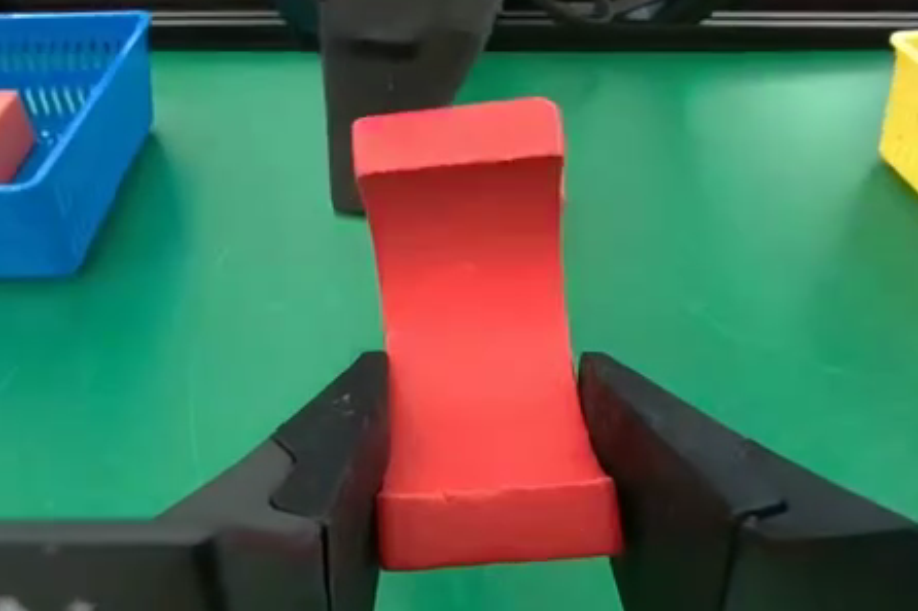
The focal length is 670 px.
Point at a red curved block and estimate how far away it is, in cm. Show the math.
Position in the image: (495, 496)
Endpoints: (466, 108), (502, 559)
Apparent size = √((502 − 466)² + (559 − 108)²) = 452 px
True size ≈ 6.0 cm
Depth = focal length × true size ÷ apparent size = 670 × 6.0 ÷ 452 = 8.9 cm
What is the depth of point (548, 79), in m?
0.385
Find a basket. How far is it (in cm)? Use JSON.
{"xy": [11, 231], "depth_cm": 25.0}
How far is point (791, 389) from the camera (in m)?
0.229
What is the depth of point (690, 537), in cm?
6.8
